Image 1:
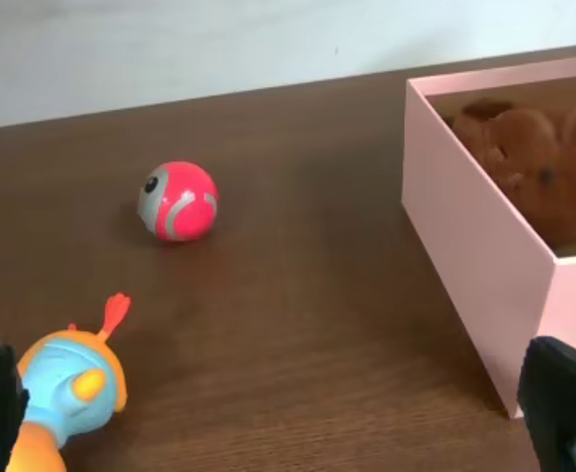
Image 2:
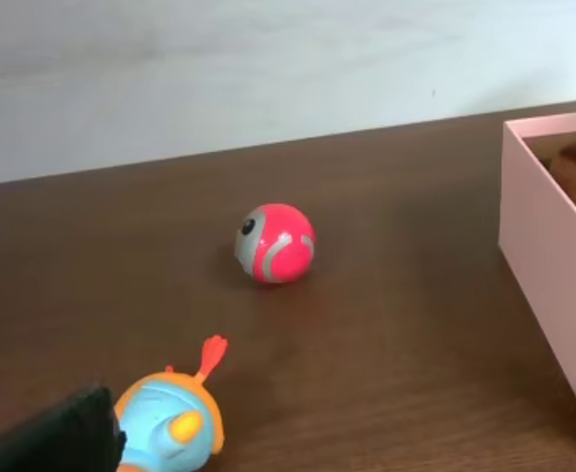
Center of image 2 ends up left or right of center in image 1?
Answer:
left
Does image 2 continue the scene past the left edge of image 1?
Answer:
yes
